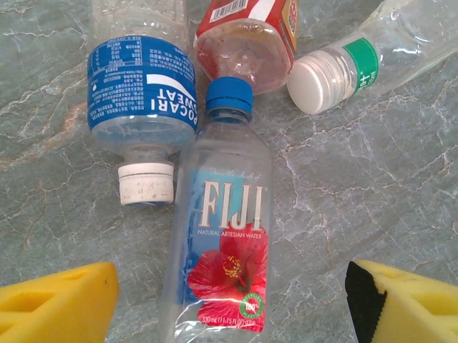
- Suppose the Pocari Sweat bottle at [143, 92] were carried across to the other side of the gripper. Would the gripper then be to the left of it, as the camera sees it?
- Yes.
- If a plate must go to the right of both the Fiji bottle at [225, 242] and the Pocari Sweat bottle at [143, 92] in the image, which one must it go beside, the Fiji bottle at [225, 242] or the Pocari Sweat bottle at [143, 92]?
- The Fiji bottle.
